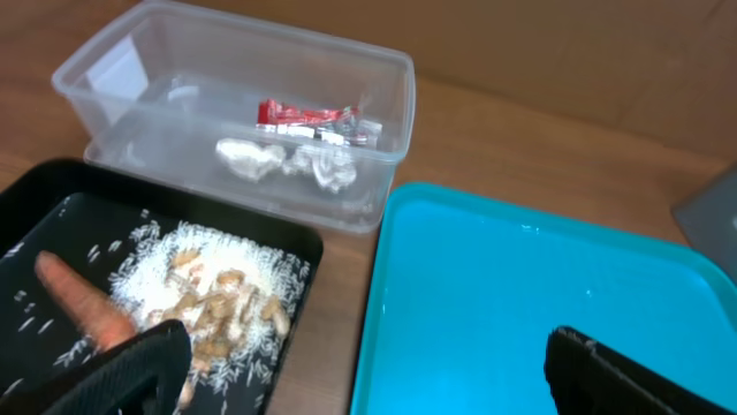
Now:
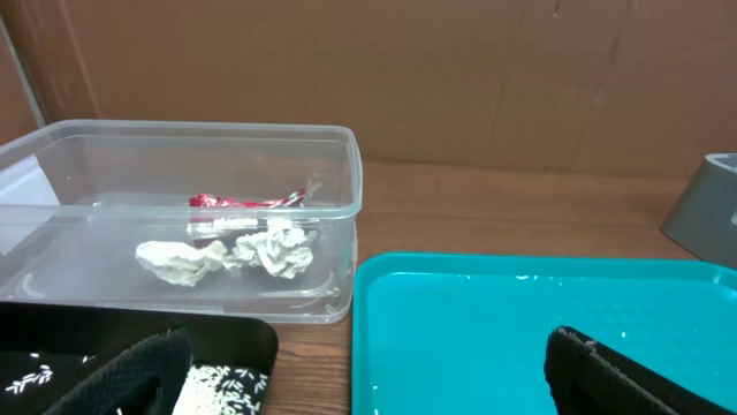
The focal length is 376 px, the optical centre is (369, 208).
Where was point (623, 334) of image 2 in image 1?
[591, 295]
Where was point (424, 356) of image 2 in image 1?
[428, 275]
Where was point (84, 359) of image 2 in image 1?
[180, 222]
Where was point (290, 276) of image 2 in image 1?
[336, 188]
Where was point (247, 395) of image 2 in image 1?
[294, 274]
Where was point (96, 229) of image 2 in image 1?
[191, 128]
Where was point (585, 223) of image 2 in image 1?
[605, 187]
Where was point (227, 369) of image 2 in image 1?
[281, 252]
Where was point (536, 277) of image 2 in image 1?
[539, 232]
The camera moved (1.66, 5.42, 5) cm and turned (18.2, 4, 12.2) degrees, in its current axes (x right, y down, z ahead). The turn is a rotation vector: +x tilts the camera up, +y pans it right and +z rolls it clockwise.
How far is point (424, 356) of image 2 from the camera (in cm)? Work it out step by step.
Match in image 1: (428, 275)
Lens distortion: small
Without the rotation = (428, 275) rotated by (-18.2, -4, -12.2) degrees = (434, 395)
Disparity in y = 395 - 356 = 39 px
Pixels from centre = 395 - 208 = 187 px
Depth = (focal length · move down - pixels from centre · move ahead) / disparity = (376 · 5.42 - 187 · 5) / 39 = (2037.92 - 935) / 39 = 1102.92 / 39 = 28.3 cm
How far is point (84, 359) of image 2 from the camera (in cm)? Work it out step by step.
Match in image 1: (180, 222)
Lens distortion: small
Without the rotation = (180, 222) rotated by (-18.2, -4, -12.2) degrees = (150, 399)
Disparity in x = 150 - 84 = 66 px
Pixels from centre = 150 - 369 = -219 px
Depth = (focal length · move right - pixels from centre · move ahead) / disparity = (376 · 1.66 - (-219) · 5) / 66 = (624.16 - (-1095)) / 66 = 1719.16 / 66 = 26.0 cm
